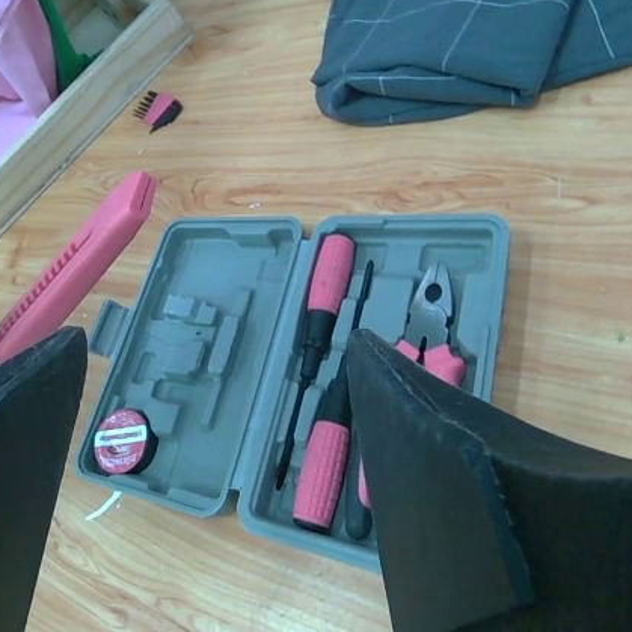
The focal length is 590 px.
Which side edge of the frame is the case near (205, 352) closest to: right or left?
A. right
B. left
B
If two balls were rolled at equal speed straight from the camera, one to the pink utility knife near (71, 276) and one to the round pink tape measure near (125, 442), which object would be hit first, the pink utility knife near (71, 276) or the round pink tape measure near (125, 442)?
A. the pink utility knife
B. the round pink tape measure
A
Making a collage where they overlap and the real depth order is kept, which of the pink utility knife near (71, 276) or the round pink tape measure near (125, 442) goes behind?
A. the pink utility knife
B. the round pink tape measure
B
